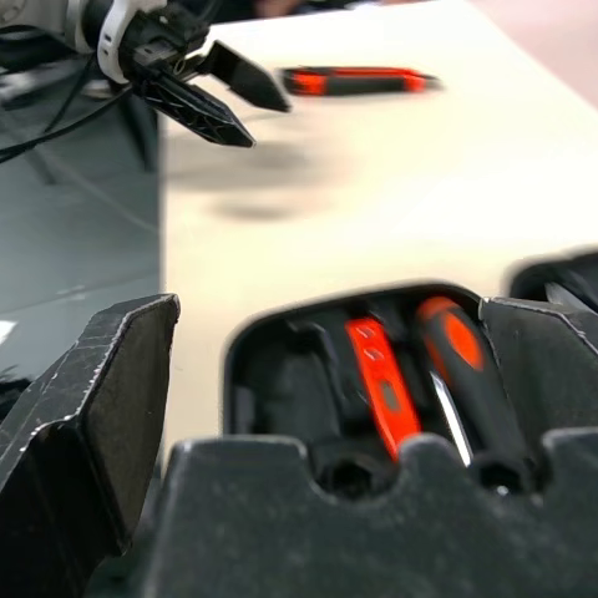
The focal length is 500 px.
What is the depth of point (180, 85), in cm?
33.7
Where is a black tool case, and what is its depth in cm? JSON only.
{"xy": [288, 507], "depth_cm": 4.5}
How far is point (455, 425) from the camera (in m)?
0.212
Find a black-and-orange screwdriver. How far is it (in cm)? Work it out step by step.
Position in the image: (305, 80)
Endpoints: (283, 81), (439, 81)
Apparent size = 439 - 283 = 156 px
Actual size ~ 15.2 cm
Depth = focal length * actual size / apparent size = 500 * 15.2 / 156 = 48.7 cm
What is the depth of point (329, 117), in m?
0.438
